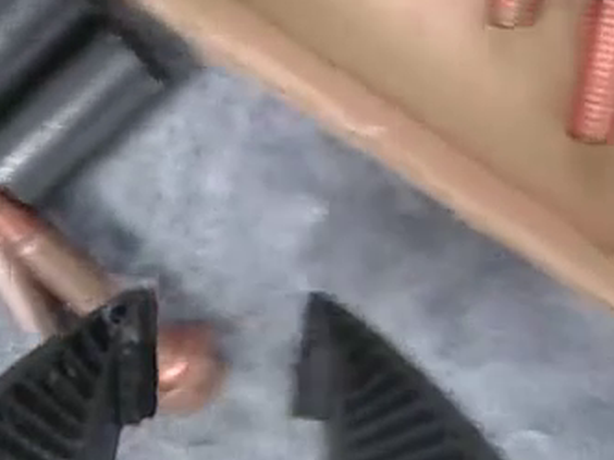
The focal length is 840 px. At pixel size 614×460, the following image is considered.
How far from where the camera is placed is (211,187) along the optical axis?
171 millimetres

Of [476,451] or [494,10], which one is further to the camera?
[494,10]

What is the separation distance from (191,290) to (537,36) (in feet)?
0.283

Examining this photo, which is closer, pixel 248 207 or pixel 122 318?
pixel 122 318

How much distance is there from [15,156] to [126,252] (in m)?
0.033

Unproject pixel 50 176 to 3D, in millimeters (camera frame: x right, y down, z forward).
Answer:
(-49, -10, 155)

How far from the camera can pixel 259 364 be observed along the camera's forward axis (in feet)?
0.605

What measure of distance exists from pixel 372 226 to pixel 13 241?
0.237 feet

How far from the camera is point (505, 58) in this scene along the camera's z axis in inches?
6.60

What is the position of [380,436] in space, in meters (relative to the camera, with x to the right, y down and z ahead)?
(0.008, 0.025, 0.103)

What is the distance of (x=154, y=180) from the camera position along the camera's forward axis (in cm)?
16.9

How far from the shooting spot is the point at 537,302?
18.3 centimetres

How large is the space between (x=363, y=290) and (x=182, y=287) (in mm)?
38

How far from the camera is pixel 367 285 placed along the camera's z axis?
0.590ft

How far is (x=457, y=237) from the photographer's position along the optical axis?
0.178 metres

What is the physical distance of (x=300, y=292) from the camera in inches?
7.06

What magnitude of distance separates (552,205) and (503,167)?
0.013 m

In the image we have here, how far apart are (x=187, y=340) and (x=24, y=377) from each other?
67 mm

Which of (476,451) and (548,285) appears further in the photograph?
(548,285)

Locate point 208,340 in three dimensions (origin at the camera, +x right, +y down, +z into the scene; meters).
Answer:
(-0.021, 0.023, 0.176)

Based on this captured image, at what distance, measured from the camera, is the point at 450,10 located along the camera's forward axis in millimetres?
164
